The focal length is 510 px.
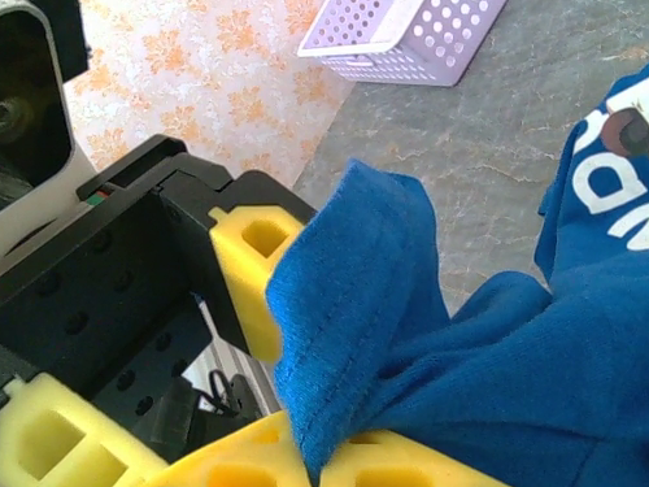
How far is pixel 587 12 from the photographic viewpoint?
1.289ft

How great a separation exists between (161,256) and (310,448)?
0.093 meters

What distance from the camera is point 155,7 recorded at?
0.605m

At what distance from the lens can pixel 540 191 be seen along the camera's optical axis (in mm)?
356

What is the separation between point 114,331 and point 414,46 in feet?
1.291

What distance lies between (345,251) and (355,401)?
24 millimetres

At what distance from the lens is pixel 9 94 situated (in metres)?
0.095

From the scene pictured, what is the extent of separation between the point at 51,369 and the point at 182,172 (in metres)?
0.062

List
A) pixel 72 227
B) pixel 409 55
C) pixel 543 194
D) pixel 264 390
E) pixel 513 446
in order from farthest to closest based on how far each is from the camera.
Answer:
pixel 264 390 > pixel 409 55 > pixel 543 194 > pixel 72 227 > pixel 513 446

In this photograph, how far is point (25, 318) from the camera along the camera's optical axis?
118 mm

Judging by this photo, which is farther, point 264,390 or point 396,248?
point 264,390

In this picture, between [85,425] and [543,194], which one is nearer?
[85,425]

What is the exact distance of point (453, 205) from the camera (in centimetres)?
42.1

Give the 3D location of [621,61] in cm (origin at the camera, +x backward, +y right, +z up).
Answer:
(-34.7, 20.3, 12.5)

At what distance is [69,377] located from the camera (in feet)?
0.446

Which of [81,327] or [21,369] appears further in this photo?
[81,327]

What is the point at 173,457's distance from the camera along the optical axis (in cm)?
41.0

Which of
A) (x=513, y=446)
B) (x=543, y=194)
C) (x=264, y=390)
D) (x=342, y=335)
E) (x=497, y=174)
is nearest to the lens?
(x=342, y=335)

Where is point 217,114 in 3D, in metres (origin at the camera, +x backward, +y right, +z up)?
(-0.676, -0.143, 0.171)

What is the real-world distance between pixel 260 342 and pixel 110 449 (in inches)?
2.45

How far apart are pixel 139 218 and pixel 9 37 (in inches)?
2.29

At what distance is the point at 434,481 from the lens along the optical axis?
0.067m

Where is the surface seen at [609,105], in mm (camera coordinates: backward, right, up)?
(-254, 143, 69)
